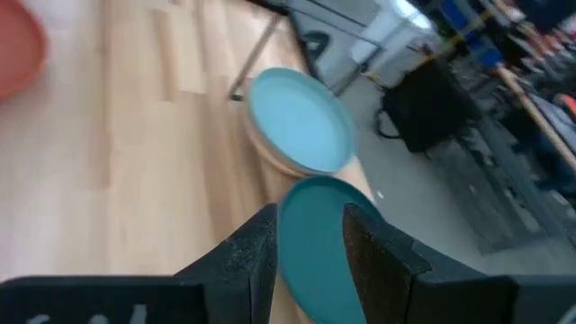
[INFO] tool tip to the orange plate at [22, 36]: 43 centimetres
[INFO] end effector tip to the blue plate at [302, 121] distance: 38 centimetres
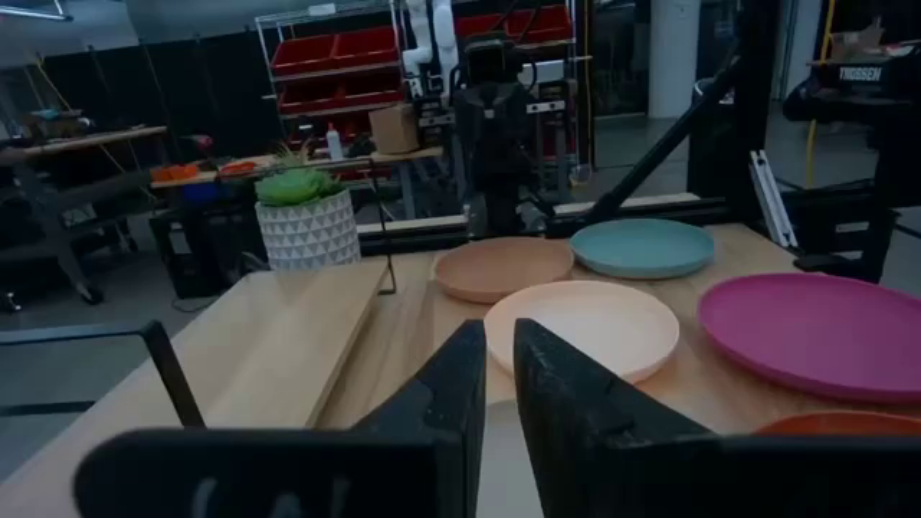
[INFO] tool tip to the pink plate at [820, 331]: 45 centimetres
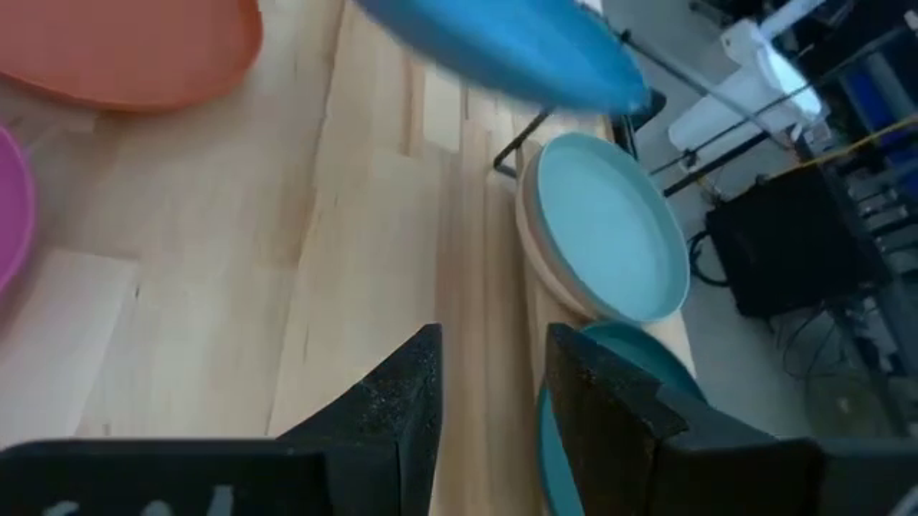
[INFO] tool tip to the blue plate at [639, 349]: 37 centimetres
